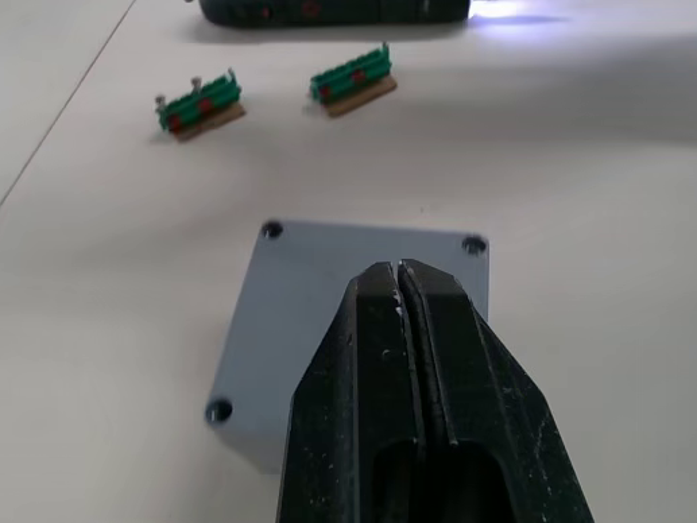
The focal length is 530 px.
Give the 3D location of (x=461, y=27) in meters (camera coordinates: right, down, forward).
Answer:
(0.070, -0.145, 0.321)

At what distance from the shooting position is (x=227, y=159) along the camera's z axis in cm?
28.7

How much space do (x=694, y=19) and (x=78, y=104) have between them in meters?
0.378

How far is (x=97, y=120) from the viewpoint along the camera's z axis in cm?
31.7

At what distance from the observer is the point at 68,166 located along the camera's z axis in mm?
299

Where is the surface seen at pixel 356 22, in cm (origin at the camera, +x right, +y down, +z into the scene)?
(0.5, -15.2, 32.8)

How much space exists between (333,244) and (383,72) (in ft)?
0.506

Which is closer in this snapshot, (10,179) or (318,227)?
(318,227)

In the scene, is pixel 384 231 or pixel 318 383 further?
pixel 384 231

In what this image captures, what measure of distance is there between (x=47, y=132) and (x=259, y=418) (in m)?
0.263

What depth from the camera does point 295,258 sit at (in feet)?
0.585

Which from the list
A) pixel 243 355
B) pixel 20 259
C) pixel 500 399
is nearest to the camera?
pixel 500 399

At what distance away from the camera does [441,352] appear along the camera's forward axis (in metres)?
0.066

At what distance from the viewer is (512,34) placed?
12.30 inches

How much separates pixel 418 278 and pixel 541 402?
0.99 inches

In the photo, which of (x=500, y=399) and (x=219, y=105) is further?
(x=219, y=105)

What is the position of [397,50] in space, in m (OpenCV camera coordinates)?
(0.030, -0.129, 0.317)

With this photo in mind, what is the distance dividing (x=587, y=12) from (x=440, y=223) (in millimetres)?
182

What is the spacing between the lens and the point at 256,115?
30.2cm

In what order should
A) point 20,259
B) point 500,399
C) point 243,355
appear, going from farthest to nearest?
point 20,259, point 243,355, point 500,399

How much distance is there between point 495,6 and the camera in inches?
12.92

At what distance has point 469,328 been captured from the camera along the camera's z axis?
0.230ft
